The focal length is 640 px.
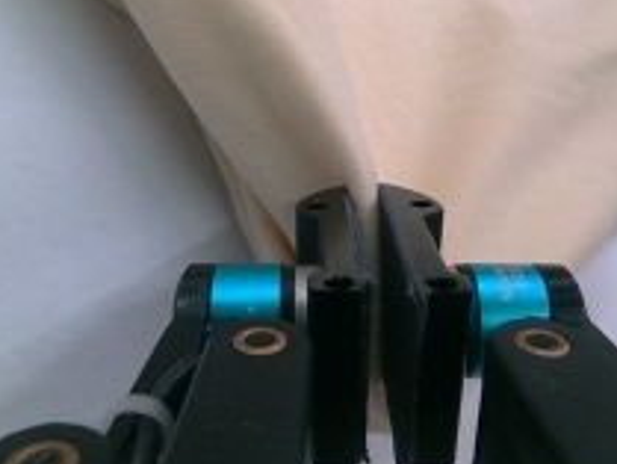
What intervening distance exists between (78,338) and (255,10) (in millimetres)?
68

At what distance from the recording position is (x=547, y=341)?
0.076 meters

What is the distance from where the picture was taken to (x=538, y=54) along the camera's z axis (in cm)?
23.3

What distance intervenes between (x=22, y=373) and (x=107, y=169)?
4.6cm

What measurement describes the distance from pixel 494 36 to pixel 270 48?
0.447ft

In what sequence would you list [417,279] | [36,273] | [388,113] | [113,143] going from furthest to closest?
[388,113] → [113,143] → [36,273] → [417,279]

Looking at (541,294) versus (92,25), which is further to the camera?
(92,25)

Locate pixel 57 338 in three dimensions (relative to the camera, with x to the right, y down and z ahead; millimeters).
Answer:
(-45, 19, 113)

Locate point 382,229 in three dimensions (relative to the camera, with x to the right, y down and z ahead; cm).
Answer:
(1.3, -0.1, 11.1)

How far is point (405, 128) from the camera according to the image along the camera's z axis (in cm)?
18.7

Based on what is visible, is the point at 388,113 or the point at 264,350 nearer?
the point at 264,350

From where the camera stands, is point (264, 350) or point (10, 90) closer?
point (264, 350)

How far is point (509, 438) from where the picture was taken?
0.226ft

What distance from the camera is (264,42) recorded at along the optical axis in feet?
0.384

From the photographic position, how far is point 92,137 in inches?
5.32

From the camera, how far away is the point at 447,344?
84 millimetres

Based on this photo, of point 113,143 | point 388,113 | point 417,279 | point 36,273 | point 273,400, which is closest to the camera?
point 273,400

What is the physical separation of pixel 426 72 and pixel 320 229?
121 millimetres

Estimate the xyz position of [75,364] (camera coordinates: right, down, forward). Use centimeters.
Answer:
(-4.1, 2.4, 11.3)

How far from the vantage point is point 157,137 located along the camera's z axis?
0.471ft

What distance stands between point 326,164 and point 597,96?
16.6 cm

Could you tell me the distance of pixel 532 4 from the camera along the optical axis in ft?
0.822
